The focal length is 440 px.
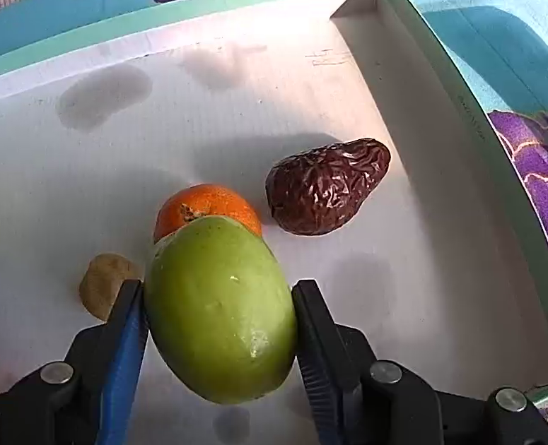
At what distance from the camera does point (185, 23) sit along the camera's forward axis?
0.754 feet

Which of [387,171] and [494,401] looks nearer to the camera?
[494,401]

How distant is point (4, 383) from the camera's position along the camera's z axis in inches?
6.06

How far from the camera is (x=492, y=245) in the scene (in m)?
0.166

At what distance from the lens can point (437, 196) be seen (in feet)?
0.590

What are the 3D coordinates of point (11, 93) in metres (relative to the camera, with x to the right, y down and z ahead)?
(-0.172, -0.084, 0.239)

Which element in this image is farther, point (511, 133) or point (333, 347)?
point (511, 133)

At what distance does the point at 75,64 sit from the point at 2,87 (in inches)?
2.19

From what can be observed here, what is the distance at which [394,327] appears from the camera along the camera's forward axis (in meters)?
0.157

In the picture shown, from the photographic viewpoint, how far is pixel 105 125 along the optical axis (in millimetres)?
217

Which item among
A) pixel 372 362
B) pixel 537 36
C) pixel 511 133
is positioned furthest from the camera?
pixel 537 36

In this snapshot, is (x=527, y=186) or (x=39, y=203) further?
(x=39, y=203)

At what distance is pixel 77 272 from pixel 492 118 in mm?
210

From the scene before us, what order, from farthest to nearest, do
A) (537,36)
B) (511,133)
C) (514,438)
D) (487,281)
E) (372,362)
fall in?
(537,36), (511,133), (487,281), (372,362), (514,438)

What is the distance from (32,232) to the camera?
0.620 ft

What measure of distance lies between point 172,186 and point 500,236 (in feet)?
0.482

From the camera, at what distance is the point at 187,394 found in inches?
5.96

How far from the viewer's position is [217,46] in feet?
0.780

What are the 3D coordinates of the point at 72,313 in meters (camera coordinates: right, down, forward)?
(-0.085, 0.041, 0.168)

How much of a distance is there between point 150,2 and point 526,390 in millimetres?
319

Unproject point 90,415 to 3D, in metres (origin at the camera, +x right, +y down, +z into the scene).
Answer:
(-0.032, 0.036, 0.068)

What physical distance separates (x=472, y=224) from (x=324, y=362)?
11.6 centimetres

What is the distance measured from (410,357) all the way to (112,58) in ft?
0.753
